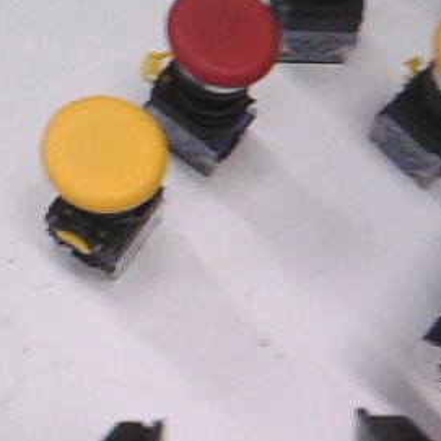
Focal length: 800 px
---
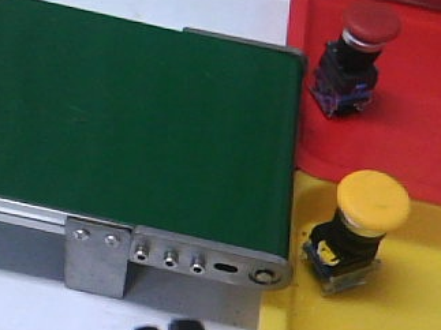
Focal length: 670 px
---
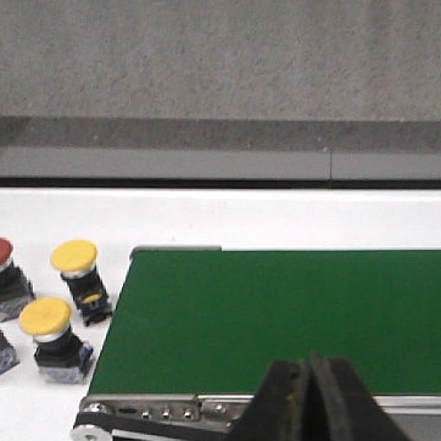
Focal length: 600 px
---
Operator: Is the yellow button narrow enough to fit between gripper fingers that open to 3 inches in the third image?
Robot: yes
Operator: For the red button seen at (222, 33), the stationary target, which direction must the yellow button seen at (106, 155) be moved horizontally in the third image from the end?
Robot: right
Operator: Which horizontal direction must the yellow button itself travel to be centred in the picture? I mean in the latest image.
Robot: right
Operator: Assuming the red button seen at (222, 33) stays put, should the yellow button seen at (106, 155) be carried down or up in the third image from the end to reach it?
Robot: up
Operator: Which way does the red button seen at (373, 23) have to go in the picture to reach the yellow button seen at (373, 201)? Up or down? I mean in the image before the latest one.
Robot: down
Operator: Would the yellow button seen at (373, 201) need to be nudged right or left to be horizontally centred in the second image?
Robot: left
